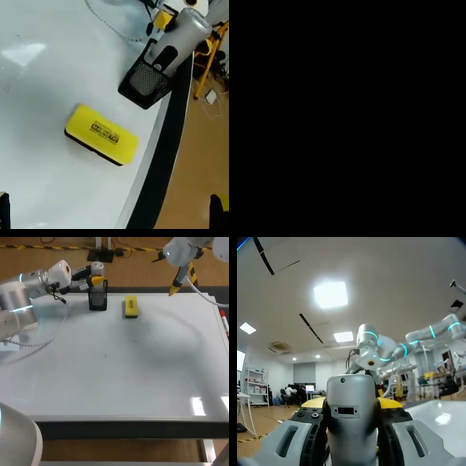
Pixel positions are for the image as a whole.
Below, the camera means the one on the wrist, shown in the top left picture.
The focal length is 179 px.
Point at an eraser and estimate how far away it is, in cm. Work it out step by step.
Pixel: (101, 134)
Edges: (70, 116), (134, 153)
Span in pixels = √((134 − 70)² + (153 − 116)²) = 74 px
Actual span ≈ 11.4 cm
Depth = focal length × actual span ÷ span in pixels = 179 × 11.4 ÷ 74 = 27.6 cm
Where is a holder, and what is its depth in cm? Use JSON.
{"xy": [152, 78], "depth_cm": 27.6}
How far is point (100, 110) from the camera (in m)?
0.309
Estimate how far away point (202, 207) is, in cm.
124.0
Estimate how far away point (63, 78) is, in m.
0.307
